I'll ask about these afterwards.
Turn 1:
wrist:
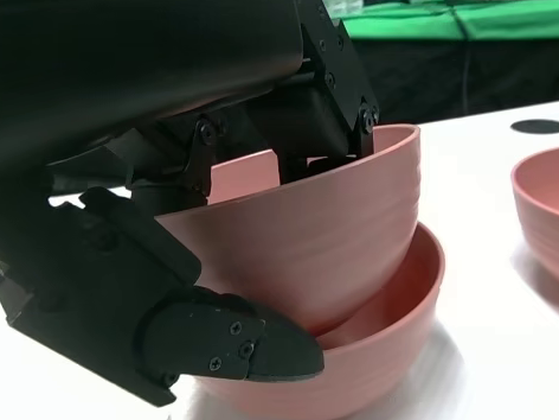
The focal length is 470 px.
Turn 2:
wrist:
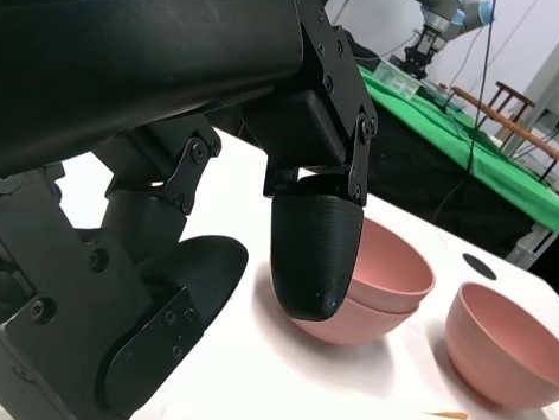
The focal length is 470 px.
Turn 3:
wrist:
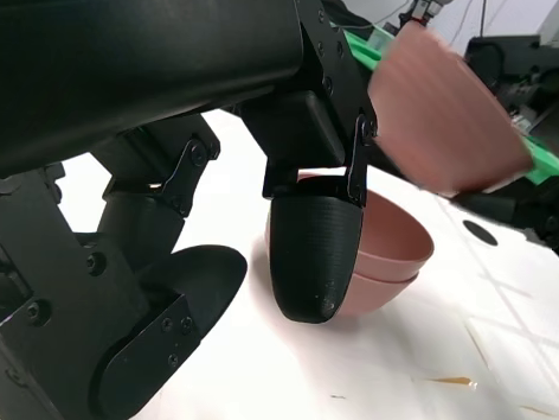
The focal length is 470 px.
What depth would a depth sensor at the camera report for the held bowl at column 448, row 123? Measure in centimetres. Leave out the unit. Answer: 23.9
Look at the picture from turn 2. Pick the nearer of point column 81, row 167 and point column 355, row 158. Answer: point column 355, row 158
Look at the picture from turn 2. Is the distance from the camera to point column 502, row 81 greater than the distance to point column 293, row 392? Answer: Yes.
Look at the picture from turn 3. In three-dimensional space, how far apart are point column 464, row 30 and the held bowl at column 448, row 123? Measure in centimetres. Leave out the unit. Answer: 206.2
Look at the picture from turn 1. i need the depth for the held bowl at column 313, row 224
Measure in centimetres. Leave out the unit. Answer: 12.0
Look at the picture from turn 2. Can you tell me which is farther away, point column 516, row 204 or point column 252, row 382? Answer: point column 516, row 204
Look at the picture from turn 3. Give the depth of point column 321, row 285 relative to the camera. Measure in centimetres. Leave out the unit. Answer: 13.1
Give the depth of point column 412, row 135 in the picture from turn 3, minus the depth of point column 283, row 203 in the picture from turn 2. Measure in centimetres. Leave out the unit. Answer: 11.4
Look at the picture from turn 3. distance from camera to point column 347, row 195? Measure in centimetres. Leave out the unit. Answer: 13.7
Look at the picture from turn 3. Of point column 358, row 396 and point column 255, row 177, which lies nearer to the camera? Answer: point column 358, row 396
